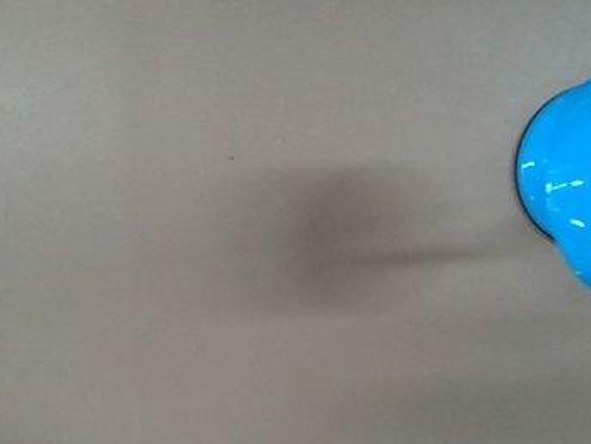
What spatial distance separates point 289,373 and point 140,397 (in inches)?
5.21

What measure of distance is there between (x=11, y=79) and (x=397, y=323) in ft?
1.27

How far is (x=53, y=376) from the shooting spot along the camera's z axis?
1.822 ft

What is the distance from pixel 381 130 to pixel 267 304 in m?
0.18

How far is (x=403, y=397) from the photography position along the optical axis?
0.59 meters

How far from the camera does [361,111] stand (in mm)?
566

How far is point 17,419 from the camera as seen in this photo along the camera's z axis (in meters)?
0.56

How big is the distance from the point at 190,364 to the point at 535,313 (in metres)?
0.30

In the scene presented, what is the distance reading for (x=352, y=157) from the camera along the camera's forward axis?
0.57 metres

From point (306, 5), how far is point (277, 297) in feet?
0.80

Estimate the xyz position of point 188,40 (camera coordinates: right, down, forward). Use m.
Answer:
(-0.088, -0.149, 0.548)

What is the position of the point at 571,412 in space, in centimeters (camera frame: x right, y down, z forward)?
(24.7, 17.1, 60.4)

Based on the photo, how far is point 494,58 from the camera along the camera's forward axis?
0.57m

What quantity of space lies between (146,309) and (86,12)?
0.25 meters

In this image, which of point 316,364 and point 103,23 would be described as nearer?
point 103,23

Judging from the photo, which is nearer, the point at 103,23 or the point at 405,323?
the point at 103,23

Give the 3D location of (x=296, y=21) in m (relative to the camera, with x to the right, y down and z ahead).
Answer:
(0.000, -0.164, 0.556)

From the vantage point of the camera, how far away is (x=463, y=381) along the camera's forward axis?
0.59 m

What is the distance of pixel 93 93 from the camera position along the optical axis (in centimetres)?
54.3

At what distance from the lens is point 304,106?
56.1cm
